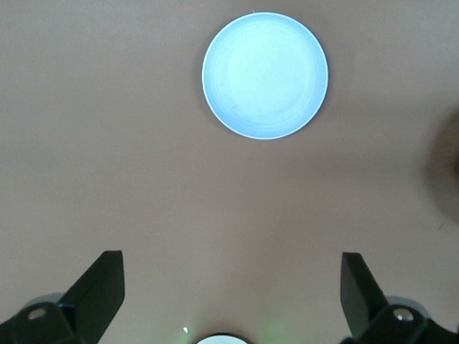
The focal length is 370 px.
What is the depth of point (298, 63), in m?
0.596
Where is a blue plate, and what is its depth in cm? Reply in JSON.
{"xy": [264, 70], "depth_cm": 60.1}
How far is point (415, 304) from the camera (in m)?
0.688
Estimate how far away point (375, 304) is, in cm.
11.4
